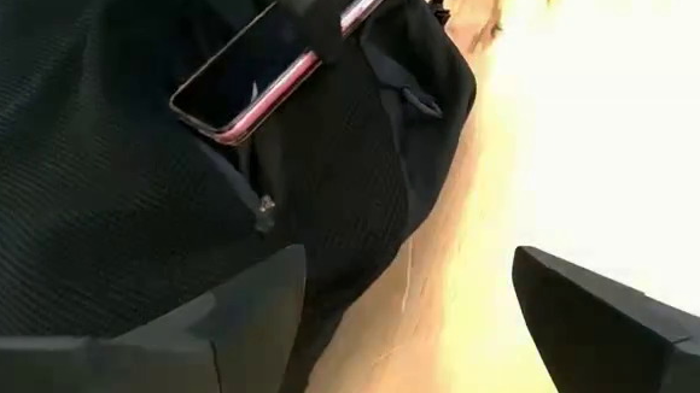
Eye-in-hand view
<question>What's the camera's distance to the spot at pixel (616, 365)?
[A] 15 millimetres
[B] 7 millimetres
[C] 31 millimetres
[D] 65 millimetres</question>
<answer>D</answer>
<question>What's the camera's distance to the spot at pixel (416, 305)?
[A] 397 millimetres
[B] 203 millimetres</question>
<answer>B</answer>
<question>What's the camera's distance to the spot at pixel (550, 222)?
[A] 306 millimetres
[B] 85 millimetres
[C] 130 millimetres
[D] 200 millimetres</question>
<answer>D</answer>
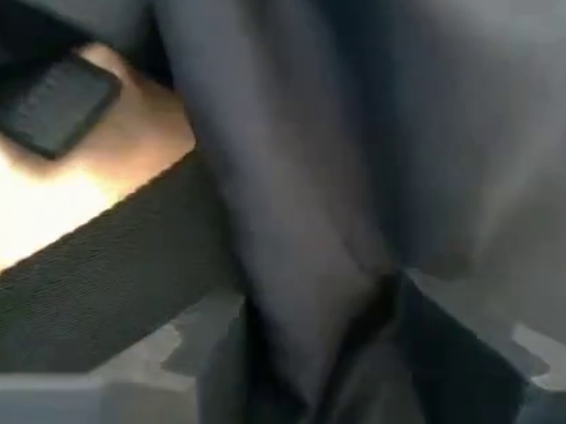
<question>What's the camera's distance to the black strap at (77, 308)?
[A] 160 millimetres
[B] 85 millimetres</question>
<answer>B</answer>
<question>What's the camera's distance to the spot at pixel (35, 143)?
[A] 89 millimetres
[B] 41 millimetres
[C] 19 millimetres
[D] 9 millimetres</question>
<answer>A</answer>
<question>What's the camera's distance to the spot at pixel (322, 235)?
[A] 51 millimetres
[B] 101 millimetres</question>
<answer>B</answer>
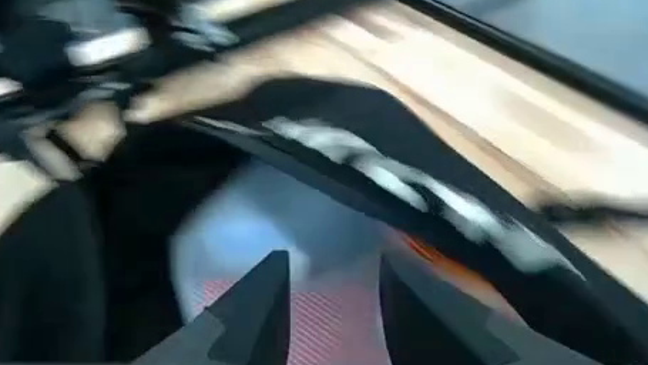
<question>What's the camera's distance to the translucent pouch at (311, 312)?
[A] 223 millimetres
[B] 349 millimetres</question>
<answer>B</answer>
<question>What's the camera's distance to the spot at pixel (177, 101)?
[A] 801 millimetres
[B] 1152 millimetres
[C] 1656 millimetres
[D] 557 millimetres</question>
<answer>D</answer>
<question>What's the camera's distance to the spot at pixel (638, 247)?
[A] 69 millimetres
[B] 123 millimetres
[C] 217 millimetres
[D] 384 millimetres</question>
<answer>D</answer>
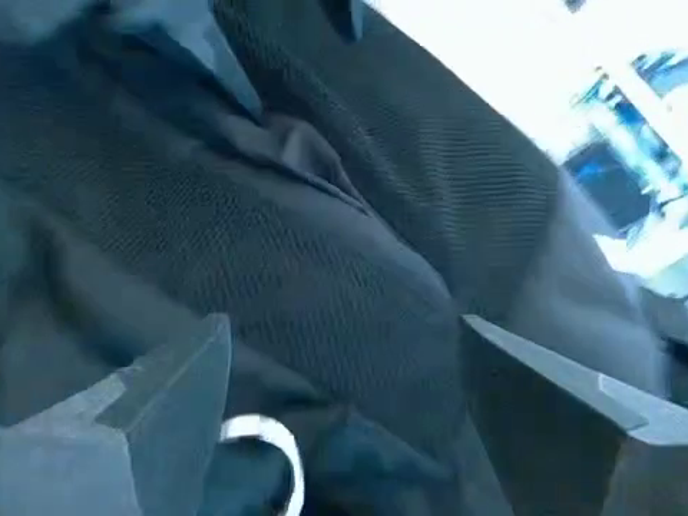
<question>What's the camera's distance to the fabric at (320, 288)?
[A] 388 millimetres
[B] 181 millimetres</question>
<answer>B</answer>
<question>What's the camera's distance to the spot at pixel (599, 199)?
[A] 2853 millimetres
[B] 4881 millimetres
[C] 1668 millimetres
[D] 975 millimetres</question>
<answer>A</answer>
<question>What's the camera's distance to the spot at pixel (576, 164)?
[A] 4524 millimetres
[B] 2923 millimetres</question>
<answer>B</answer>
